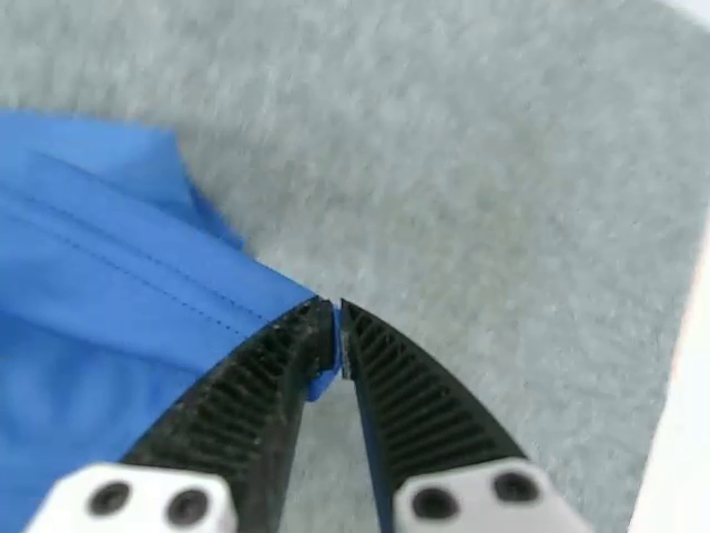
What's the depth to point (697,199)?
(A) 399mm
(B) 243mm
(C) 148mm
(A)

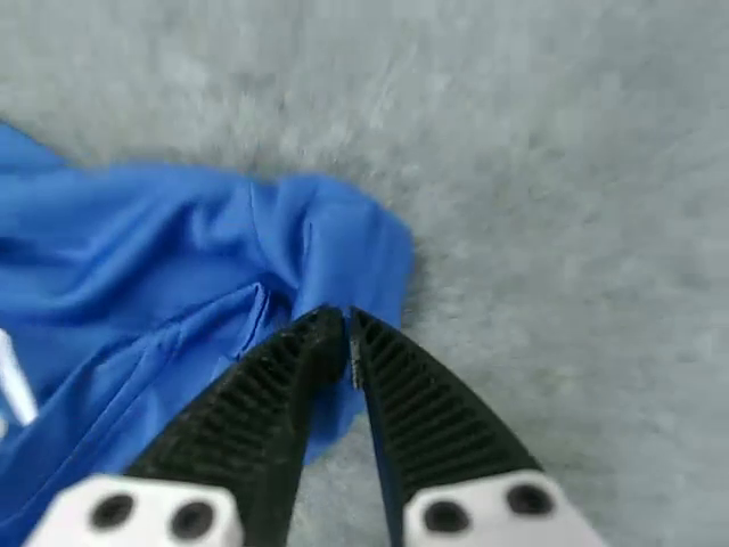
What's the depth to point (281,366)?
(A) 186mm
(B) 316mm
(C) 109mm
(C)

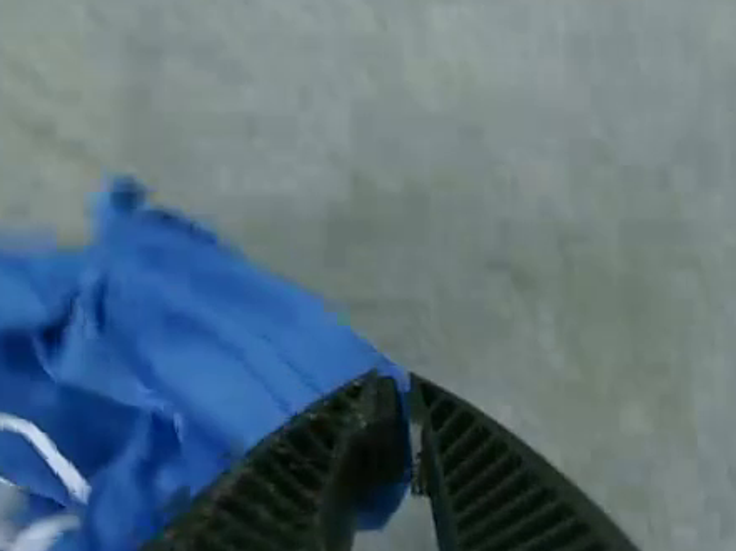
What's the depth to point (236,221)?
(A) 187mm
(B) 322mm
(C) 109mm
(B)

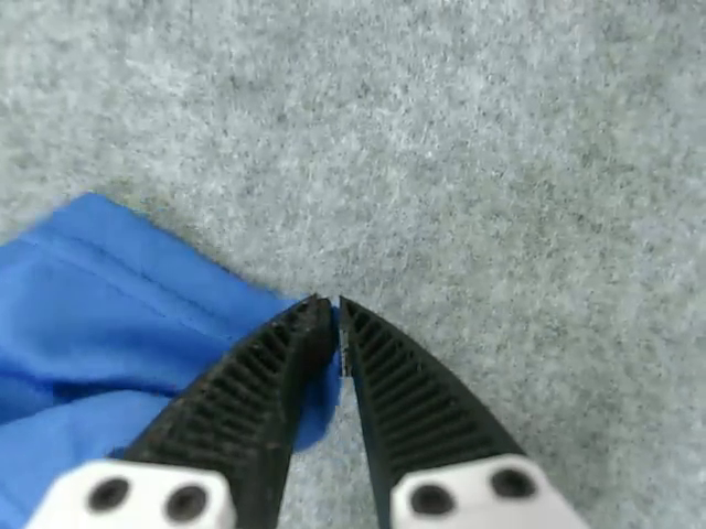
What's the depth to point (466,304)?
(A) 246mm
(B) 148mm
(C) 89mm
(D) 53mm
(B)

